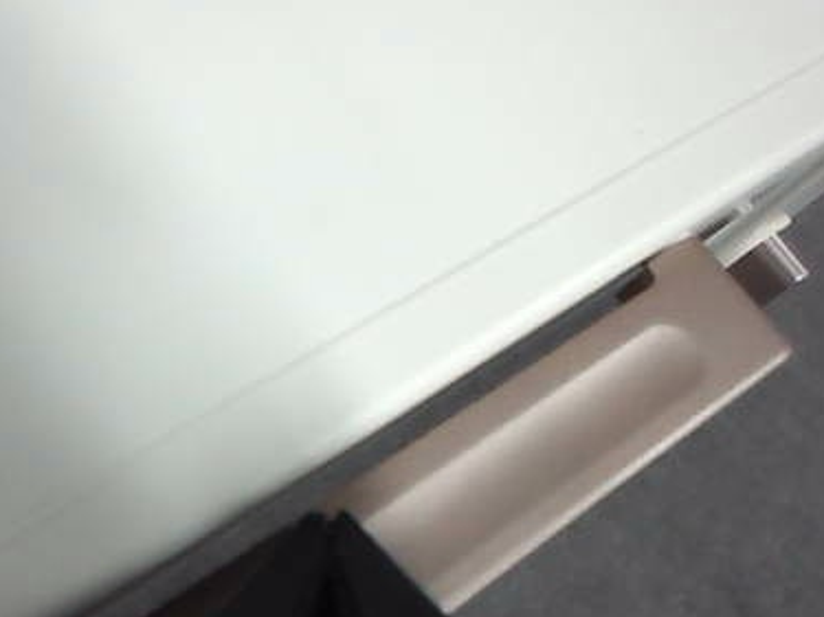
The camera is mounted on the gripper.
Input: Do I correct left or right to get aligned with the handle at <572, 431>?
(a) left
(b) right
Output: b
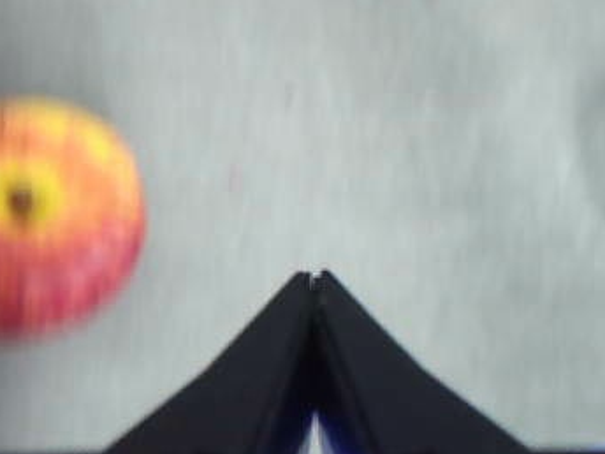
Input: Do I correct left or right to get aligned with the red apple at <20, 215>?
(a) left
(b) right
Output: a
